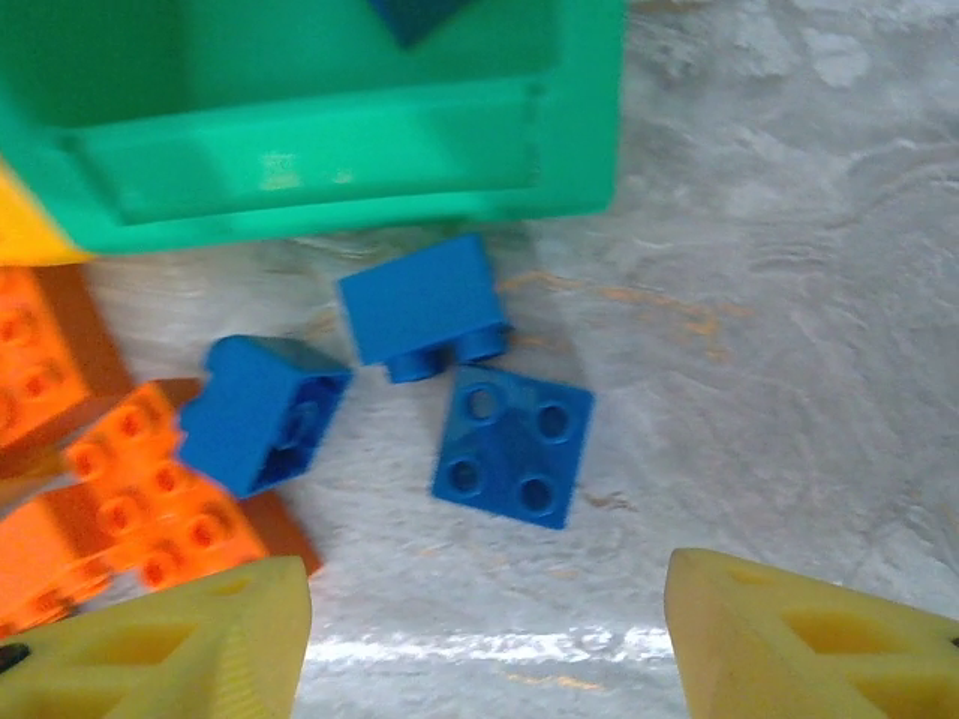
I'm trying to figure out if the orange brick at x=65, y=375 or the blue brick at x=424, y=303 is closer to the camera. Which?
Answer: blue brick
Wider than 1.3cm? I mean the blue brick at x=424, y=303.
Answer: Yes.
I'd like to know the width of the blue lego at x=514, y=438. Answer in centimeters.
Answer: 3.0
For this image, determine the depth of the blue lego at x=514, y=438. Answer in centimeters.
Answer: 12.8
